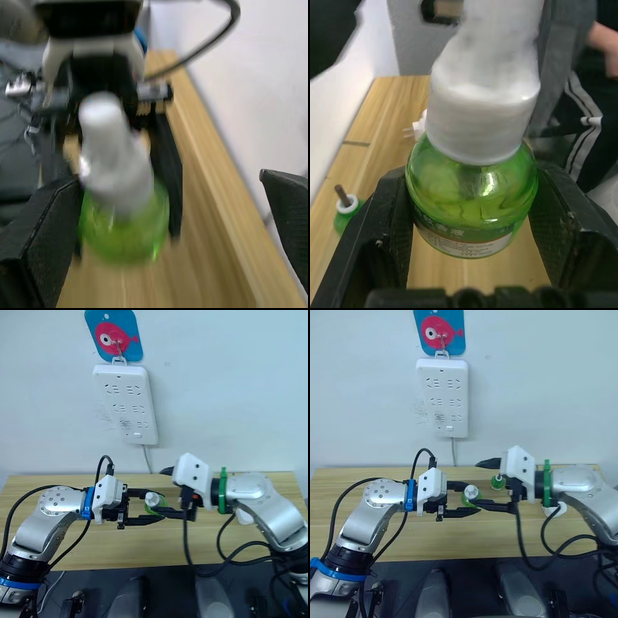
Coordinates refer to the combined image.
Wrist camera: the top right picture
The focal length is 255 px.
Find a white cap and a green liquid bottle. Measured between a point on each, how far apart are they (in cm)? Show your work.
White cap: at (484, 109), depth ≈ 5.5 cm
Green liquid bottle: at (470, 202), depth ≈ 6.7 cm
Offset across the image ≈ 2.3 cm
Depth offset = 6.7 - 5.5 = 1.2 cm
Total distance = sqrt(offset across the image^2 + depth offset^2) = sqrt(2.3^2 + 1.2^2) = 2.6 cm
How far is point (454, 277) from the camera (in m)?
0.265
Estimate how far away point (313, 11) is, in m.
0.069
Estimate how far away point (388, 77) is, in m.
0.561
